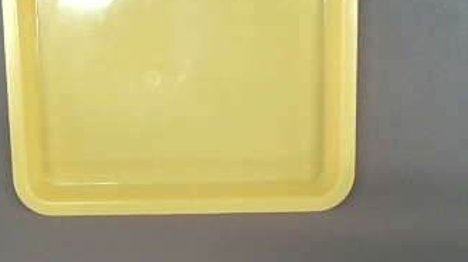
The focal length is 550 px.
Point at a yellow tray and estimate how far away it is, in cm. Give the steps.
Position in the image: (180, 67)
Edge pixels: (8, 78), (355, 70)
Size in pixels = sqrt((355 - 8)^2 + (78 - 70)^2) = 347 px
Real size ≈ 33.4 cm
Depth = focal length * real size / size in pixels = 550 * 33.4 / 347 = 52.9 cm
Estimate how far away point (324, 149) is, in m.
0.555
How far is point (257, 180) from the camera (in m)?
0.562
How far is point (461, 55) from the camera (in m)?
0.542
